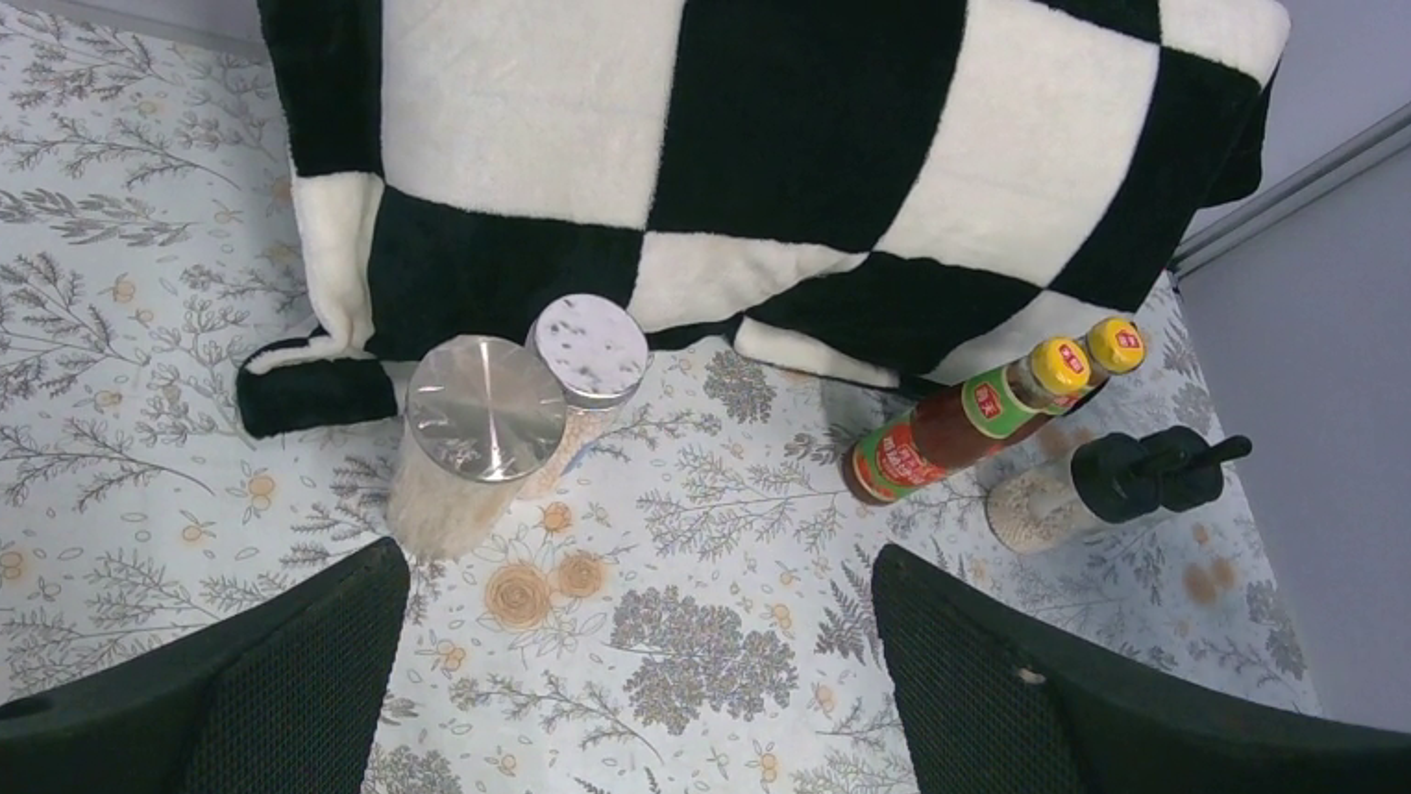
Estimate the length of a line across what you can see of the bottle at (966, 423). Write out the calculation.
Actual size ≈ 5.0 cm
Opposite edges: (949, 387), (983, 456)
Size in pixels = sqrt((983 - 949)^2 + (456 - 387)^2) = 77 px
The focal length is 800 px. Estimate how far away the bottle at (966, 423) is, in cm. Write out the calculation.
Distance = focal length * actual size / size in pixels = 800 * 5.0 / 77 = 51.9 cm
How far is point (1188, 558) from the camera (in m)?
0.709
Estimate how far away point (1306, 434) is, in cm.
79.0
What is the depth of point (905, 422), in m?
0.538
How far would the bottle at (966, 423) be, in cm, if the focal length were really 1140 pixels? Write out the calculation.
Distance = focal length * actual size / size in pixels = 1140 * 5.0 / 77 = 74.0 cm
